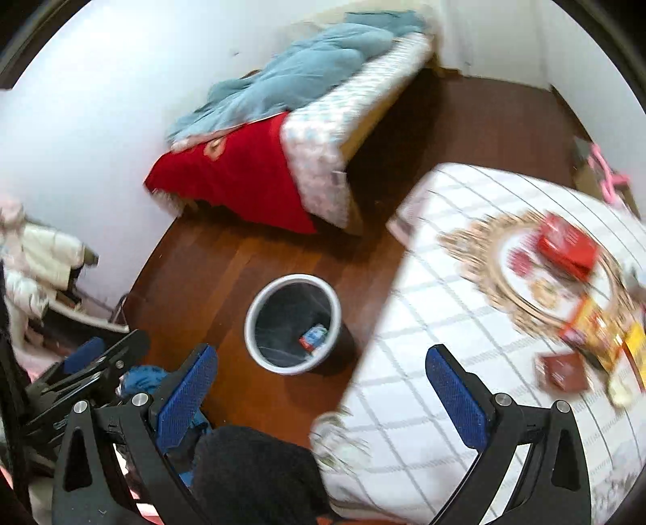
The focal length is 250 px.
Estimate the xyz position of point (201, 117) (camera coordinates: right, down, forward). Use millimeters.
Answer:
(-699, -917, 1122)

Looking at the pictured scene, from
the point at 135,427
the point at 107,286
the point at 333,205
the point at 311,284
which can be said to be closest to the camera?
the point at 135,427

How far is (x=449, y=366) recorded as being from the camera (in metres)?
0.084

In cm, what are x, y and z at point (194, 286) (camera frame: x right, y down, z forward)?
(-68.1, 6.3, 122.3)

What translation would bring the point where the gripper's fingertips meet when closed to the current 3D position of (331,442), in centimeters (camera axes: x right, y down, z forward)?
(1.1, 17.0, 12.7)

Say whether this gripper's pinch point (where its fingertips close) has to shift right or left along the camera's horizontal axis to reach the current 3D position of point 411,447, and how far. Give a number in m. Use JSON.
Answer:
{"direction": "right", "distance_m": 0.101}

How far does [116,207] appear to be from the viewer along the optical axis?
1.236m

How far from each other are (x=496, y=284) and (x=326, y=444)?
300 millimetres

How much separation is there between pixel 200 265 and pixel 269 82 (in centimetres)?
100.8

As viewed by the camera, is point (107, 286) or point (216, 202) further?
point (107, 286)

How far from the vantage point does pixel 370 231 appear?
37.73 inches

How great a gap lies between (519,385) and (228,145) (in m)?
1.035

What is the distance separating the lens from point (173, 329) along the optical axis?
1.130 m

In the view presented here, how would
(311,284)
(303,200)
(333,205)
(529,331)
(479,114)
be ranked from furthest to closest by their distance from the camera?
(479,114) > (303,200) > (333,205) > (311,284) > (529,331)

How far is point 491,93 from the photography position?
3.939ft

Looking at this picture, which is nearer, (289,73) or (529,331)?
(529,331)

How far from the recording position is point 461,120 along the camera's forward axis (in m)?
1.130

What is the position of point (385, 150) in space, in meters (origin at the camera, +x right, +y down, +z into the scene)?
(0.345, -0.668, 1.198)

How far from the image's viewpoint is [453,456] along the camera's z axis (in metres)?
0.192

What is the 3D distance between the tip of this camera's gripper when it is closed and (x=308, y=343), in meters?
0.642

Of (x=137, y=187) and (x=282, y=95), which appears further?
(x=137, y=187)

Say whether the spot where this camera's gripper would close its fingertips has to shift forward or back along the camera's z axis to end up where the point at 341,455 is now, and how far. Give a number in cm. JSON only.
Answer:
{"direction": "forward", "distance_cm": 11.2}

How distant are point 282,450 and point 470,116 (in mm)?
1812

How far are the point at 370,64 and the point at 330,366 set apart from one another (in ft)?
4.205

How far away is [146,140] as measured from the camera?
1254mm

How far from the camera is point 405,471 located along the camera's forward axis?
0.672ft

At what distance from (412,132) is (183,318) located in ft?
5.329
